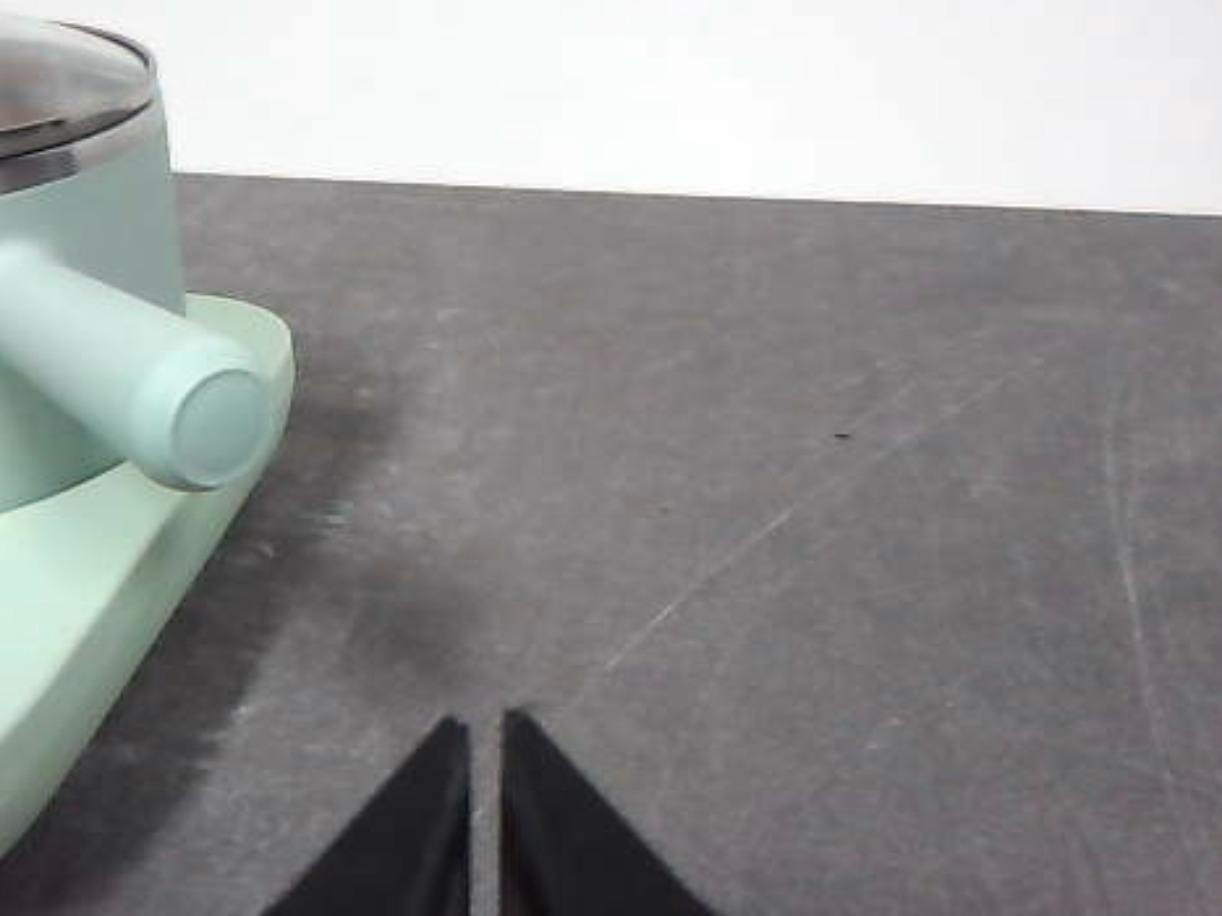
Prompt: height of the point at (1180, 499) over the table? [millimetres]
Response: 0 millimetres

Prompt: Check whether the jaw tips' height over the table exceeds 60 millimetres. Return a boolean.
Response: true

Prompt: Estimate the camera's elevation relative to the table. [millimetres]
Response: 218 millimetres

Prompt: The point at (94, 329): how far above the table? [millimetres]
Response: 121 millimetres

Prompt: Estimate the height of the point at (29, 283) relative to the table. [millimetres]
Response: 120 millimetres

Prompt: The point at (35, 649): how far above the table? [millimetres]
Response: 56 millimetres

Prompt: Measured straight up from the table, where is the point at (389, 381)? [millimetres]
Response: 0 millimetres

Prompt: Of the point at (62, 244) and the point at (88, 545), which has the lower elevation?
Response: the point at (88, 545)

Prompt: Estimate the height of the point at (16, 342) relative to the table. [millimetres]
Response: 111 millimetres

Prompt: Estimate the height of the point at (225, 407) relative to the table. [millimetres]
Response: 112 millimetres

